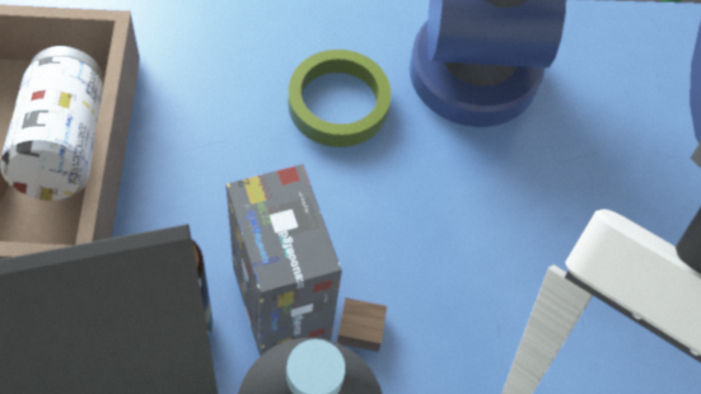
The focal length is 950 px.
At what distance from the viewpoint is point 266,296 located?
0.68 meters

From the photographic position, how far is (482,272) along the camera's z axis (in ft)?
2.86

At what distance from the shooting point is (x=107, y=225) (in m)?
0.84

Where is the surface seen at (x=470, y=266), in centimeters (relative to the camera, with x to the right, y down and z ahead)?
(10.8, 6.3, 87.3)

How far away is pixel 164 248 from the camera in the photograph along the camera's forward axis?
373 mm

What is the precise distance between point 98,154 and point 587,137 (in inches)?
18.44

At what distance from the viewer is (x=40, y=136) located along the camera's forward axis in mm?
768

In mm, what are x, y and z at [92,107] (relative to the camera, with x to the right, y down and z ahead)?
(-228, -79, 828)

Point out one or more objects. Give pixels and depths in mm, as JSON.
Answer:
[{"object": "jar", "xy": [54, 125], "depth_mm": 780}, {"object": "box", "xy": [283, 257], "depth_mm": 688}]

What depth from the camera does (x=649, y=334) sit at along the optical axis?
33.67 inches

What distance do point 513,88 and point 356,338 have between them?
0.966 feet

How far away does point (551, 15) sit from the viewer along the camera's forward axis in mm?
840

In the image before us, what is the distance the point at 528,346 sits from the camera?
22.70 inches
